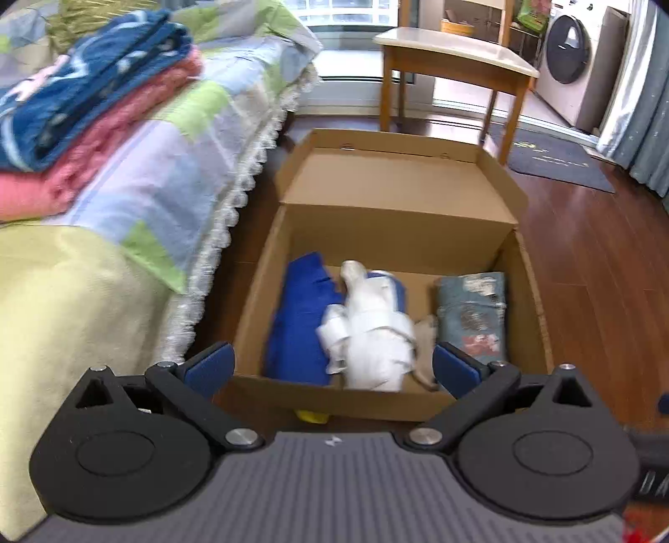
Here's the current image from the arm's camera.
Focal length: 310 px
* **nearest to cam (the bed near 138,201|the spot at 461,113):** the bed near 138,201
* **farther-by the spot at 461,161 vs the spot at 448,353:** 40.4 cm
* **the spot at 335,283 depth (from camera):** 42.4 cm
